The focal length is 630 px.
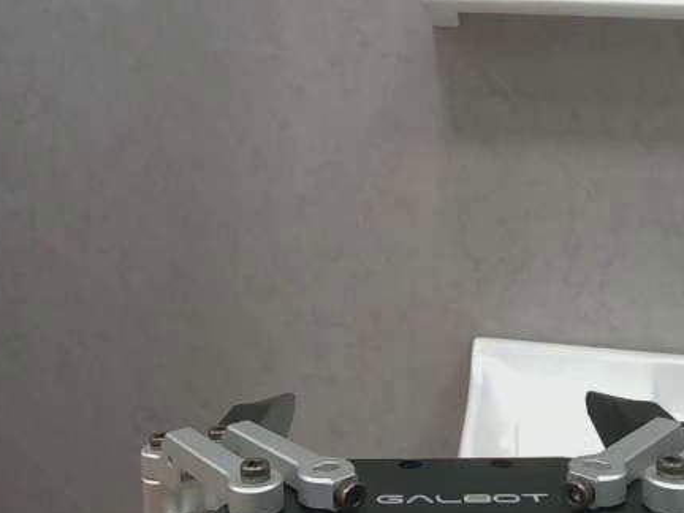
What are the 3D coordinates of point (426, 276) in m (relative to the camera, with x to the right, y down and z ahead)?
(0.104, 0.024, 0.756)

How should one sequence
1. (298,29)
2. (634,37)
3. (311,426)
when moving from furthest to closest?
(311,426)
(298,29)
(634,37)

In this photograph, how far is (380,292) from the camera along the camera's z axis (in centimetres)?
77.4

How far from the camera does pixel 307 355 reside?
2.676ft

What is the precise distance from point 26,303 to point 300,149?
0.44 meters

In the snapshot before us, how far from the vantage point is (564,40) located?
26.15 inches

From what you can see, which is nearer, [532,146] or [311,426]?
[532,146]

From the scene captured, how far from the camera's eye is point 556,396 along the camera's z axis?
27.48 inches

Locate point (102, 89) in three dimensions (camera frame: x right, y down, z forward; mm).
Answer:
(-292, -206, 804)

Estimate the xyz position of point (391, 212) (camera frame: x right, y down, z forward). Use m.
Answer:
(0.061, -0.052, 0.750)

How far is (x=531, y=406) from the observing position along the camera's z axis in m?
0.70

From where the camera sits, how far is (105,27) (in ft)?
2.58

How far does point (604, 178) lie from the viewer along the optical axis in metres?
0.68

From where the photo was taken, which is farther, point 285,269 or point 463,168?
point 285,269

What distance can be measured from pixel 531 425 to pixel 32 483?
736 millimetres

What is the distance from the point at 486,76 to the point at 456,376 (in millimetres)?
363

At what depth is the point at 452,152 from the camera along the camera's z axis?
0.72 meters

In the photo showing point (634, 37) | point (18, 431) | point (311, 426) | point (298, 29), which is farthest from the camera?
point (18, 431)

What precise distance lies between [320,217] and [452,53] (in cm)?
24.7

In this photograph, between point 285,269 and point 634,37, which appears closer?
point 634,37

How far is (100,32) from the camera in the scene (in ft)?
2.59

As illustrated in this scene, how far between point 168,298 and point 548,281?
48.6cm

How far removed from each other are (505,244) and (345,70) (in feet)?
0.91
